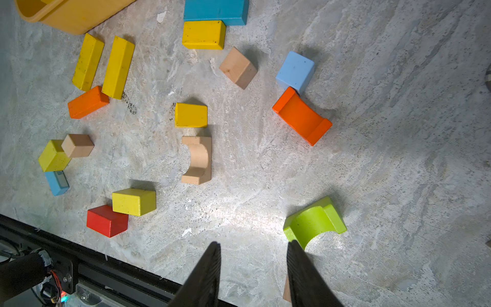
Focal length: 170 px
How far away along the pointing direction is the long yellow bar located at <92, 46> from the gripper fingertips, in metres? Tell me briefly.
=> Close to 0.276 m.
Please say distance from gripper finger tip until the long yellow block located at <123, 48>. (in metres) Tell me briefly.
=> Close to 0.339 m.
What planar nudge makes the fingers point straight at the long yellow bar located at <92, 46>, in metres? Tell me briefly.
=> 0.271 m to the left and 0.107 m up, roughly.
